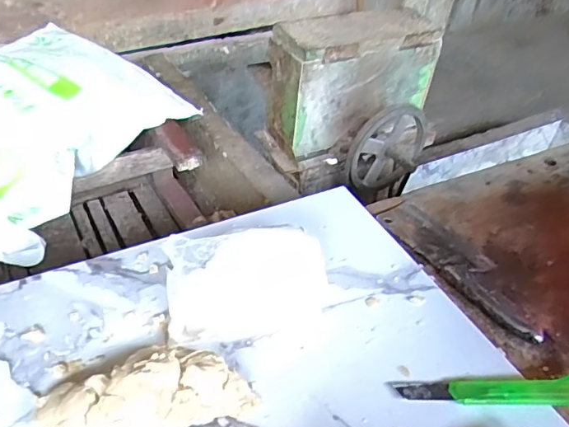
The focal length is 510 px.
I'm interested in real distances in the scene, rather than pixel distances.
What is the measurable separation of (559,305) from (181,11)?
1368mm

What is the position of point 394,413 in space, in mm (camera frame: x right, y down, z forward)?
(100, 182, 466)

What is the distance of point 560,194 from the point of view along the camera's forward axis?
75.0cm

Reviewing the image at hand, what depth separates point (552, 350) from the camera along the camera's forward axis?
54.8 centimetres

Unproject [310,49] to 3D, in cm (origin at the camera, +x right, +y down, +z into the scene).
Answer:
(4.8, -29.6, 92.2)

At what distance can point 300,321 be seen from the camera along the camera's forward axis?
537 millimetres

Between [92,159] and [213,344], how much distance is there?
635 millimetres

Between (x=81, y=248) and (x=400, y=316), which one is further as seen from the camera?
(x=81, y=248)

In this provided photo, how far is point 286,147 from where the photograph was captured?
1.062 m

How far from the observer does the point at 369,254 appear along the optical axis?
0.622 metres

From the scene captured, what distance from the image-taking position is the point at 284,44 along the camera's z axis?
96.9 cm

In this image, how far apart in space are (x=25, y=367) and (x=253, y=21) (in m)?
1.517

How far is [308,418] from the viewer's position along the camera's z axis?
0.464 meters

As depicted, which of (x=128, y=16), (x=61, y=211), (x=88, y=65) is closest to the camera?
(x=61, y=211)

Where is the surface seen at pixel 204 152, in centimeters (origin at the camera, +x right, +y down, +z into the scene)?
(-19.4, -14.9, 123.8)

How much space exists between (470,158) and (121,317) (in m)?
1.767

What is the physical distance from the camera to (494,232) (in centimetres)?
69.1

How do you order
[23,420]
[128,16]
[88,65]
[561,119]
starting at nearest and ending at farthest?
[23,420]
[88,65]
[128,16]
[561,119]

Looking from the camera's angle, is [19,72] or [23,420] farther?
[19,72]

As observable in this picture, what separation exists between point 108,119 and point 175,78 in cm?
43.1

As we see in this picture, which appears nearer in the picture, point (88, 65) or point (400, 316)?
point (400, 316)

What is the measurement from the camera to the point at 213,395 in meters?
0.431

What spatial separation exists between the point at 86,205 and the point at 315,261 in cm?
86.5
